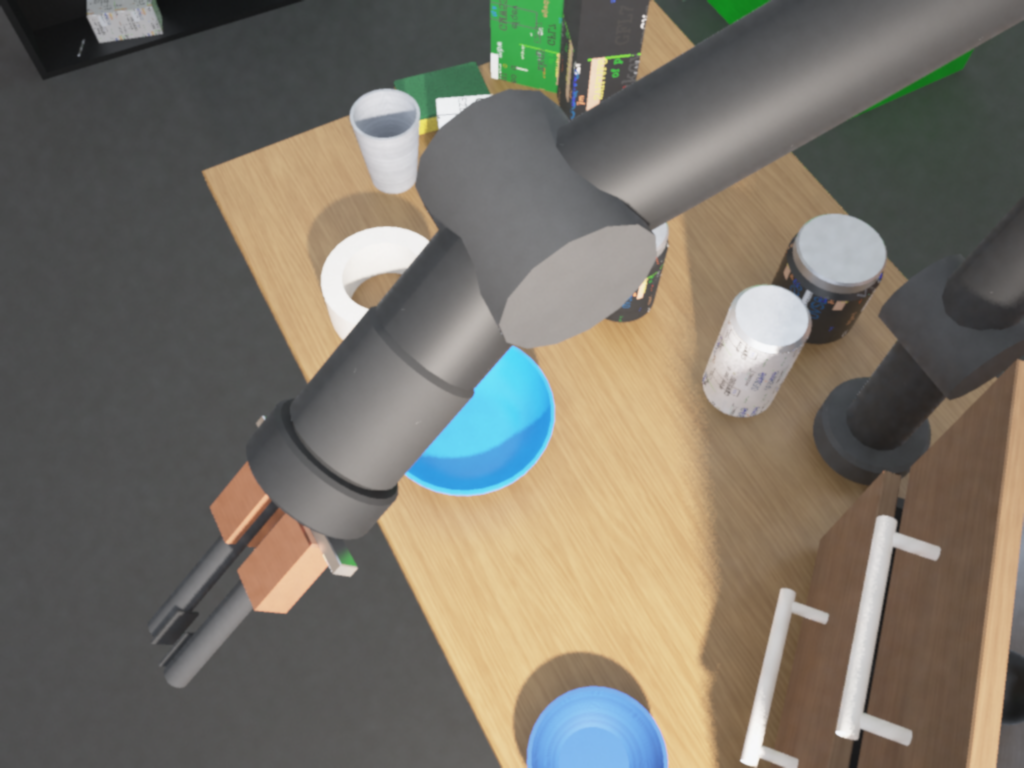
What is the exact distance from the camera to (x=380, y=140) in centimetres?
87.1

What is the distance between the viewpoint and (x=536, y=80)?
101.7cm

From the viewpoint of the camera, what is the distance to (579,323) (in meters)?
0.384

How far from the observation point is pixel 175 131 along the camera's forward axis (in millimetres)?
2210

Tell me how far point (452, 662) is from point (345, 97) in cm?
183.5

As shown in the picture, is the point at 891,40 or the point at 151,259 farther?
the point at 151,259

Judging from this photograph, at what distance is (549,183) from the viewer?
0.342 metres

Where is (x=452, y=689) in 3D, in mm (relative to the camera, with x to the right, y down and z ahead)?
(-103, 531, 1600)

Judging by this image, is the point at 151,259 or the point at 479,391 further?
the point at 151,259

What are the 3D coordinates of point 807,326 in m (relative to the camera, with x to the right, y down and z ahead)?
(0.237, -0.046, 0.737)

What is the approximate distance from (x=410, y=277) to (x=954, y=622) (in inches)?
12.66

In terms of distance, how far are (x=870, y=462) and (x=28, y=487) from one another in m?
1.589

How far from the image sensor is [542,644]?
0.735 m

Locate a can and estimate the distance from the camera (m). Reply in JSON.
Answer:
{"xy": [755, 349], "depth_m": 0.732}

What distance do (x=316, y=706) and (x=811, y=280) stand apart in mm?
1178

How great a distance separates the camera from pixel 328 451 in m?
0.378

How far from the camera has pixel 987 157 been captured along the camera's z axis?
7.215ft

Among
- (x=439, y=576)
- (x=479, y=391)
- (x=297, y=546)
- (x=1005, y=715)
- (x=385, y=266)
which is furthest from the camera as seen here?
(x=385, y=266)
